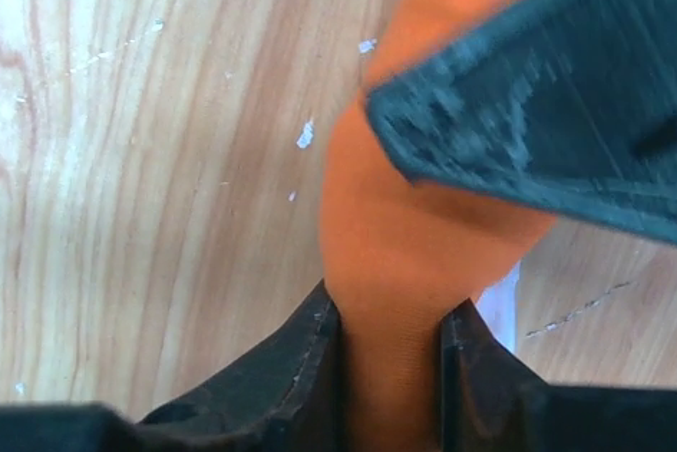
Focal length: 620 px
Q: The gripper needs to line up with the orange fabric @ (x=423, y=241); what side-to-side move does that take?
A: 7 mm to the right.
